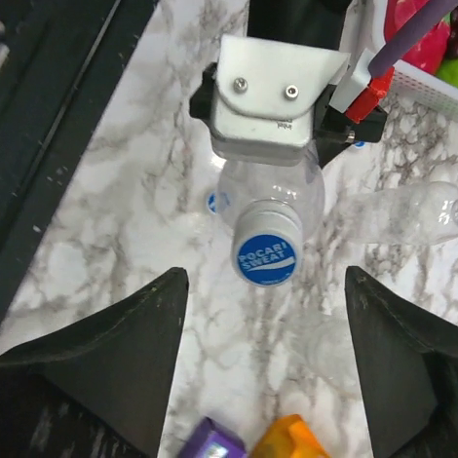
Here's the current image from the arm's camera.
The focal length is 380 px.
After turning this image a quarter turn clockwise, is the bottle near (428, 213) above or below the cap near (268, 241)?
below
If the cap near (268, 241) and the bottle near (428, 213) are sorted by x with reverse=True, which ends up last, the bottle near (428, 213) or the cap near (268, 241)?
the cap
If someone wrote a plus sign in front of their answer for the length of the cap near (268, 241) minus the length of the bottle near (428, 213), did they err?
yes
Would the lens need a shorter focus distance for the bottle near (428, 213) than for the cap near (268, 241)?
no
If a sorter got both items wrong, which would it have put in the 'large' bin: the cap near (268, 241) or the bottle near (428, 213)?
the cap
